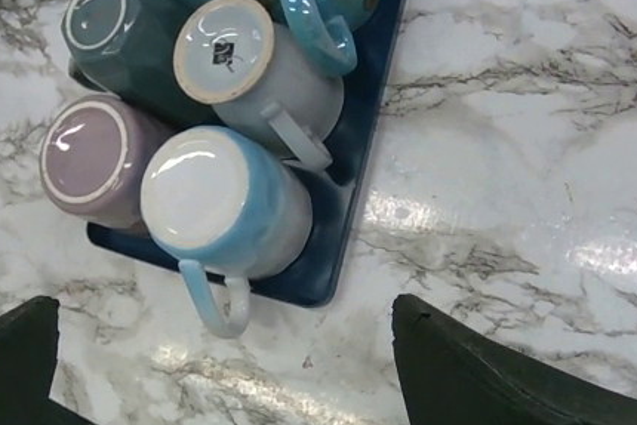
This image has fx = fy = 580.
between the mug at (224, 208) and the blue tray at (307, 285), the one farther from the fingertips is the blue tray.
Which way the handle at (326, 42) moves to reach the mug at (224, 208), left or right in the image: left.
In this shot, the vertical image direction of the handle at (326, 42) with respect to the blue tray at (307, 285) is up.
